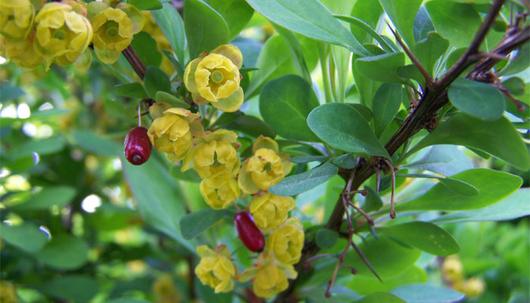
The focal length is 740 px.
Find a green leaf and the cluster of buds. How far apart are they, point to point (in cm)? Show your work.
Green leaf: at (459, 201), depth ≈ 16.6 cm
Cluster of buds: at (232, 179), depth ≈ 15.9 cm
Difference across the image ≈ 5.1 cm
Depth difference = 16.6 - 15.9 = 0.7 cm
Distance = √(difference across the image² + depth difference²) = √(5.1² + 0.7²) = 5.1 cm
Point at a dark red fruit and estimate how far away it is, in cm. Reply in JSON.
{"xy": [137, 145], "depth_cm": 15.4}
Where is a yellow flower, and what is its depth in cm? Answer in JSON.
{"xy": [216, 78], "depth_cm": 14.8}
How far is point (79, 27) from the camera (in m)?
0.134
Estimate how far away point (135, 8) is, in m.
0.146
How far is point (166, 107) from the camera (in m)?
0.153
